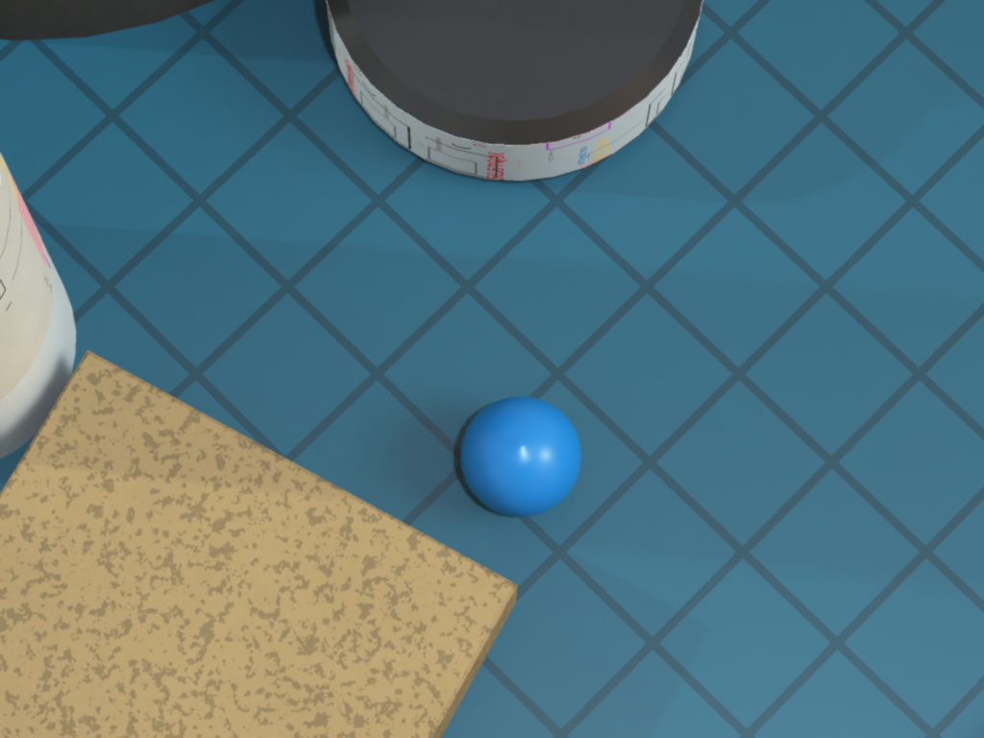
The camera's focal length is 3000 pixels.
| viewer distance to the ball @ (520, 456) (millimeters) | 642 |
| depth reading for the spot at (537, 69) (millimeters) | 654 |
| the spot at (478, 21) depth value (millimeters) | 656 |
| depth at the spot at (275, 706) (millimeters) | 630 |
